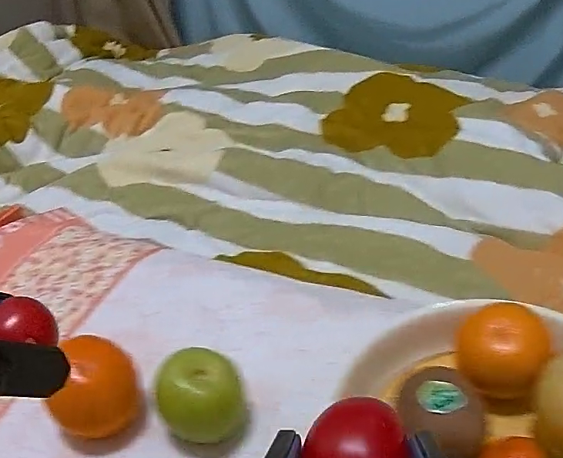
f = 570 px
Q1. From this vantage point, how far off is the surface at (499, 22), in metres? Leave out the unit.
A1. 1.360

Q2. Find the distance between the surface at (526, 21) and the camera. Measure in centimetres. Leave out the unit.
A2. 132.9

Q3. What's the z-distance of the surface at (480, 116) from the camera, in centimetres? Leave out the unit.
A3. 91.7

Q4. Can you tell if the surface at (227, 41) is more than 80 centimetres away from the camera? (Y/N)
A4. Y

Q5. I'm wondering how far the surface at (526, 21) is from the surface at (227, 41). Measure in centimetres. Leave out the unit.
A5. 76.2

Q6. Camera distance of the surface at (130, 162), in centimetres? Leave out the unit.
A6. 99.1

